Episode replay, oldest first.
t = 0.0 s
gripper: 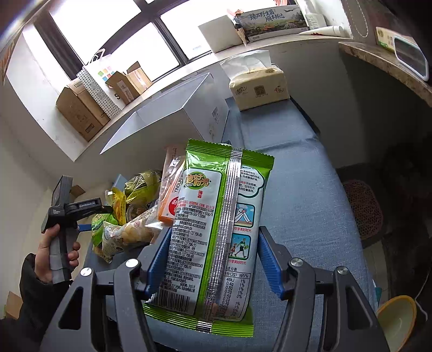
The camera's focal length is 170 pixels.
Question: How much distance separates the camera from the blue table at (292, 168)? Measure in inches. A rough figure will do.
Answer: ~9 in

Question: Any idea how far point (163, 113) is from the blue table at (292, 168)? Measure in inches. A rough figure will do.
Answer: ~16 in

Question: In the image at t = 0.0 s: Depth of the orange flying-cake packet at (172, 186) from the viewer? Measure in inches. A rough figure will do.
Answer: ~8 in

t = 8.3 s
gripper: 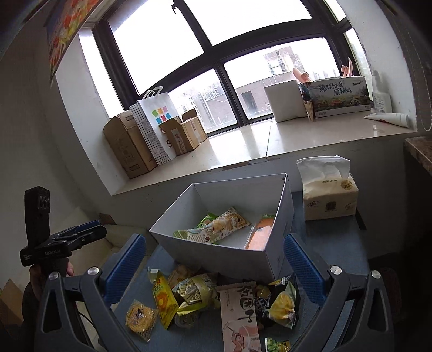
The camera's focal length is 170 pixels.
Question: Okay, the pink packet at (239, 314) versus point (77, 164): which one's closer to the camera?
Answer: the pink packet at (239, 314)

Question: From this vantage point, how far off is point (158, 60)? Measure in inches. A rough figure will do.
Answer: ~34 in

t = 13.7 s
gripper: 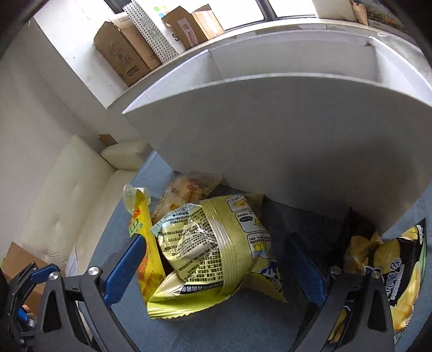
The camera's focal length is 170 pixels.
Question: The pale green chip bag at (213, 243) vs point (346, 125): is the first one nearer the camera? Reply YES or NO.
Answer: NO

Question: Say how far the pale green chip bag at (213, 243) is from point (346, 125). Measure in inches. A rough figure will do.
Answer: ~4 in

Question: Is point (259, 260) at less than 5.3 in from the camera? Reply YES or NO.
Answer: YES

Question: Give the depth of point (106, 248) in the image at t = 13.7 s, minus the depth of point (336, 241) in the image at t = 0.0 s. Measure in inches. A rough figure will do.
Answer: 4 in

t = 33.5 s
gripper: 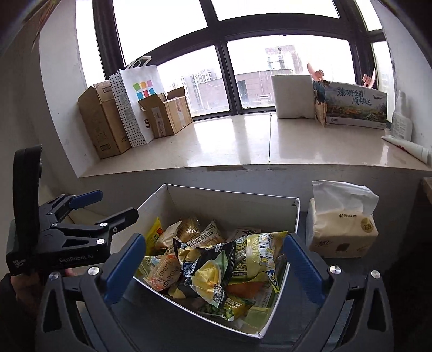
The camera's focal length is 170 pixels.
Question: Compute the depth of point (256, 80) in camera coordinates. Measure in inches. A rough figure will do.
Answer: ~27 in

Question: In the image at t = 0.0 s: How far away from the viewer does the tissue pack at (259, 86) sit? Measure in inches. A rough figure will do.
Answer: ~13 in

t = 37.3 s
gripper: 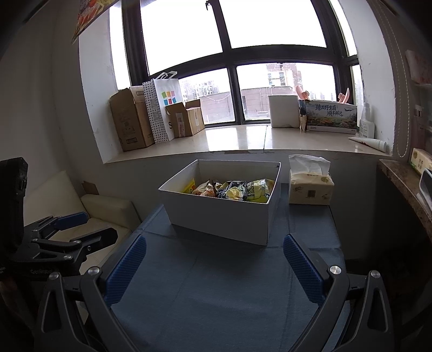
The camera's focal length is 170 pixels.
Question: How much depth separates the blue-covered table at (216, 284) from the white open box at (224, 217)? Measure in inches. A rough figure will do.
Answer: ~3 in

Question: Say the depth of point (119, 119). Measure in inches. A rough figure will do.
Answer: ~35 in

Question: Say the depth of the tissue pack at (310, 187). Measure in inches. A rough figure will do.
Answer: ~16 in

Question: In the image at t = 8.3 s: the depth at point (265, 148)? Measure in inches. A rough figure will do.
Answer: ~20 in

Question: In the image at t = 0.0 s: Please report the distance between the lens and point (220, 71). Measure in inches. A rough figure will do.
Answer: ~16 in

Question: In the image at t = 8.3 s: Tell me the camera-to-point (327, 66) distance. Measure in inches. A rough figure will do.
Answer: ~23 in

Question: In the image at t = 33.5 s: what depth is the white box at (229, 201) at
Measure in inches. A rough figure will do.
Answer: ~12 in

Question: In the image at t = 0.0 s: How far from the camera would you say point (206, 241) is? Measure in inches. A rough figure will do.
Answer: ~4 in

